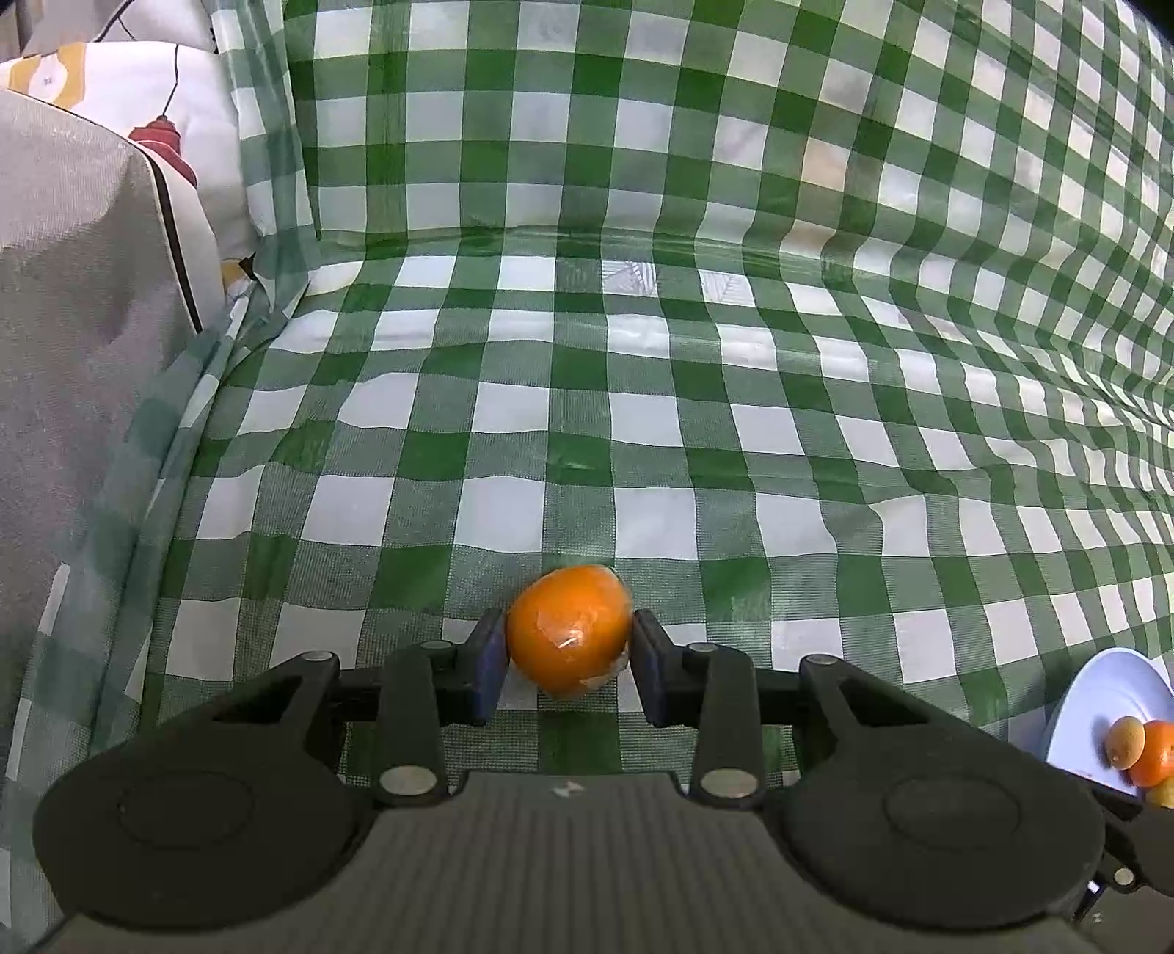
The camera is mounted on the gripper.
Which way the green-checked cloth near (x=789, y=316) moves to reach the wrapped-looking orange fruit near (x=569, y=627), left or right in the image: left.
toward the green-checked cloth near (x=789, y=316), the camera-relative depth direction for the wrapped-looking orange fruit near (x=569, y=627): farther
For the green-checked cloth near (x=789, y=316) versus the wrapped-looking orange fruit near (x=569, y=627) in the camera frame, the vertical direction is up.
